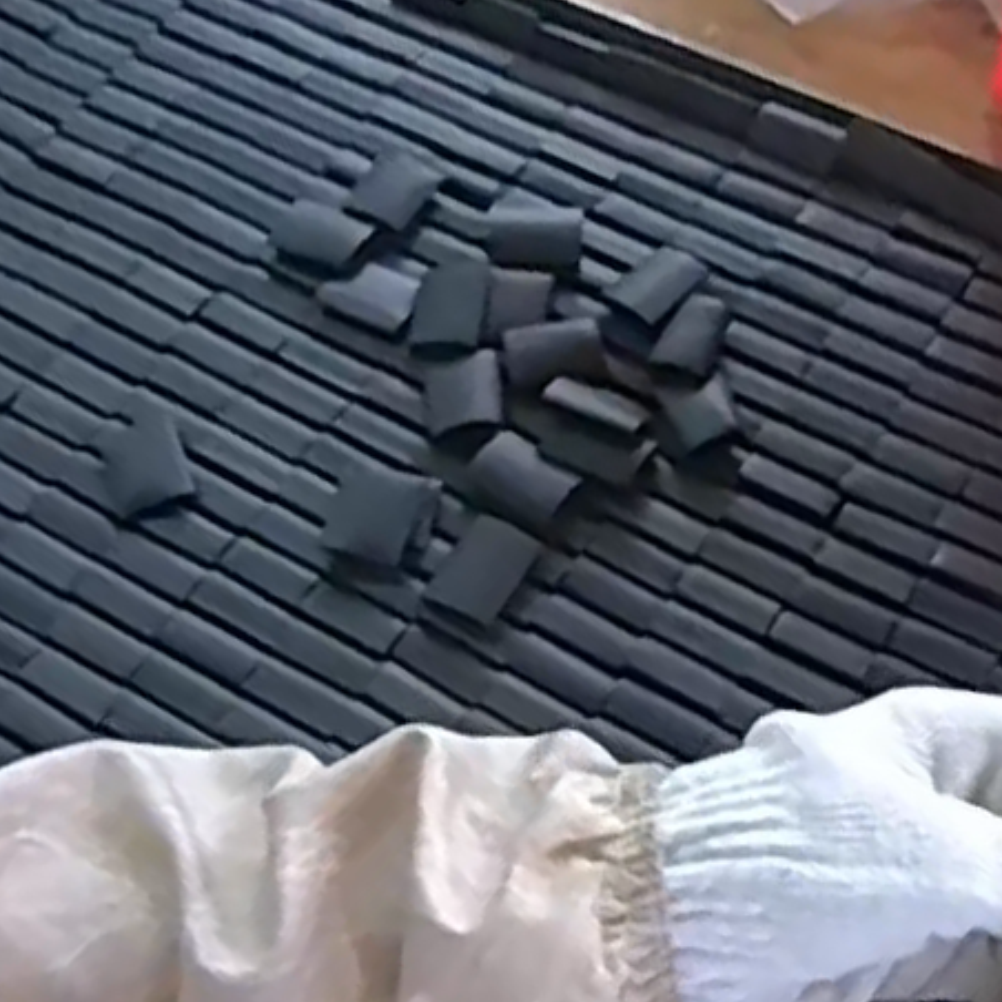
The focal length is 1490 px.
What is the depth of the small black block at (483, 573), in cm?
45.0
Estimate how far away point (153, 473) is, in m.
0.466
